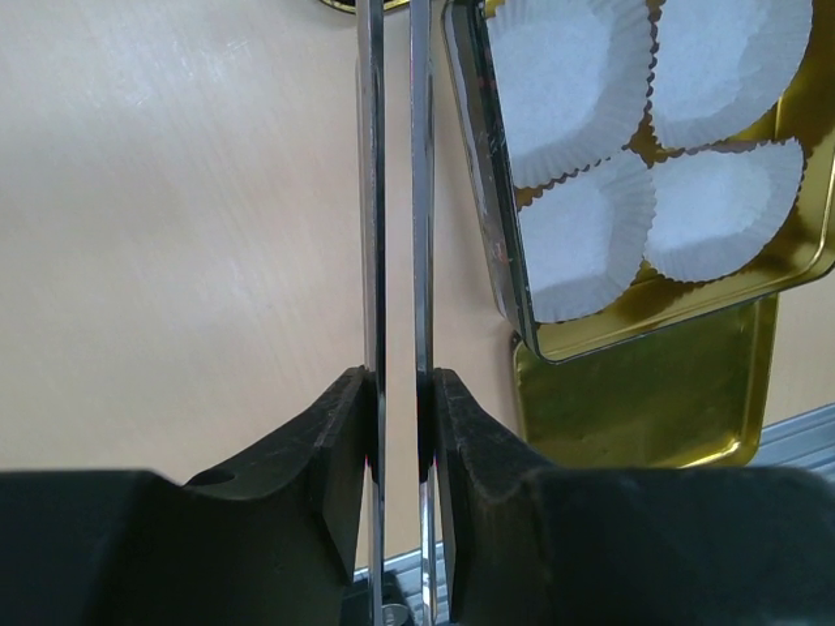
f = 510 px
Suppose a toy car drives from the paper cup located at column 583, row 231 straight to the photo's right side. Does it have to cross the middle of the photo?
(A) yes
(B) no
B
If a vertical line through the gripper splits the frame and I delete the piece lacking the paper cup, is it the right or left piece that gets deleted?
(A) left
(B) right
A
